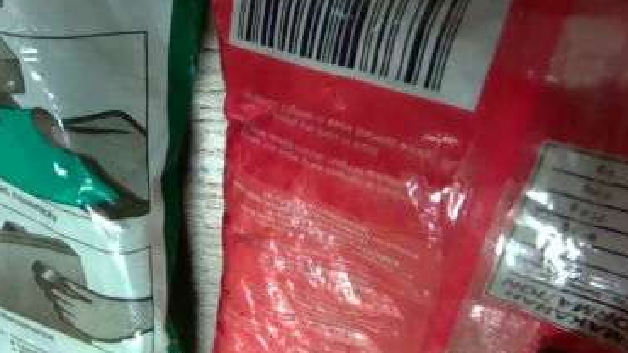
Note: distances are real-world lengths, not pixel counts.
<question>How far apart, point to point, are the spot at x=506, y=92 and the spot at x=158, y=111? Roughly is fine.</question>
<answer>62 millimetres</answer>
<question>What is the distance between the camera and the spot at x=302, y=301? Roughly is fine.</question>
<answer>119 millimetres</answer>
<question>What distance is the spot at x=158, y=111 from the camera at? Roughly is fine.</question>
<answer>107 millimetres</answer>
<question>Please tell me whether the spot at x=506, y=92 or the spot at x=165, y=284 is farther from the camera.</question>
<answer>the spot at x=165, y=284</answer>
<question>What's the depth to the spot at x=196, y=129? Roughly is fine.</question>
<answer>131 millimetres</answer>
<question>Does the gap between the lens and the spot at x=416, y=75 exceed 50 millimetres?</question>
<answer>yes</answer>
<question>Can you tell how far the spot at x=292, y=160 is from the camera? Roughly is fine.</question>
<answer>101 millimetres</answer>
